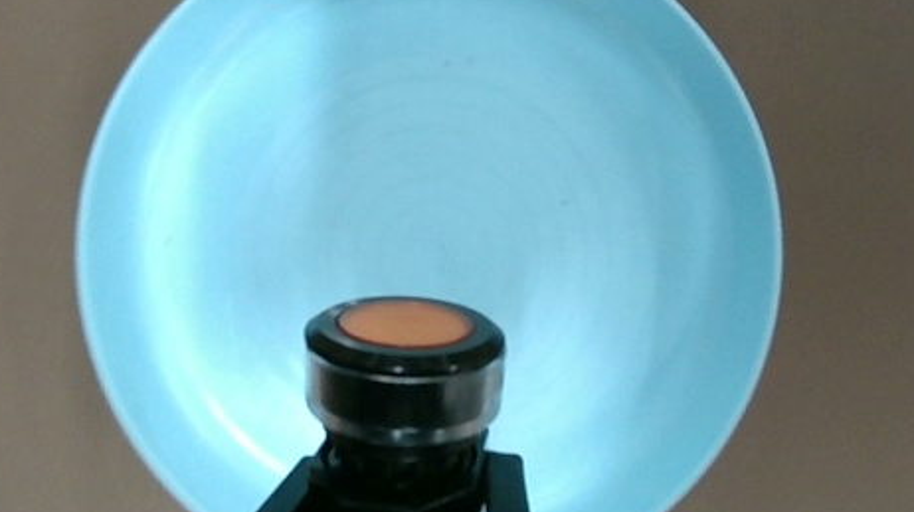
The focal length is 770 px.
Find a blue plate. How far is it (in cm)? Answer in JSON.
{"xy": [448, 101], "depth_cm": 21.1}
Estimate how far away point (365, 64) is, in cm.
20.9
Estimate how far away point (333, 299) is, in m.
0.213
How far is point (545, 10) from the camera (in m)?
0.208
